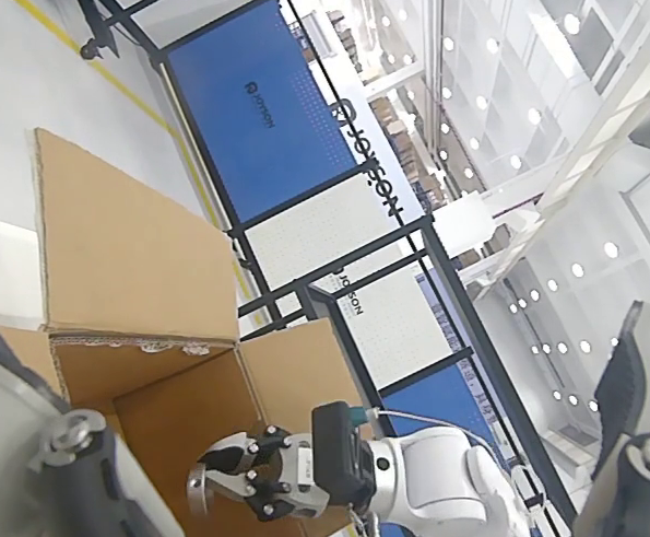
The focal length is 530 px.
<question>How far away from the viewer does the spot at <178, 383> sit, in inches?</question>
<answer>Its depth is about 22.8 inches.</answer>
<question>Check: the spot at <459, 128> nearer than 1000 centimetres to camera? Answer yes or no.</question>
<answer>yes</answer>
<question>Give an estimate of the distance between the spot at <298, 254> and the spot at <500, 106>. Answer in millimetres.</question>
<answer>Around 3888 millimetres.</answer>
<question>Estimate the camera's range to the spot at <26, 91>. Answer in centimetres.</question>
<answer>Looks like 198.2 centimetres.</answer>
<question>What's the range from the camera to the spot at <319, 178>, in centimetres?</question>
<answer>About 349.0 centimetres.</answer>
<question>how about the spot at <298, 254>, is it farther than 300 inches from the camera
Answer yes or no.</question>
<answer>no</answer>
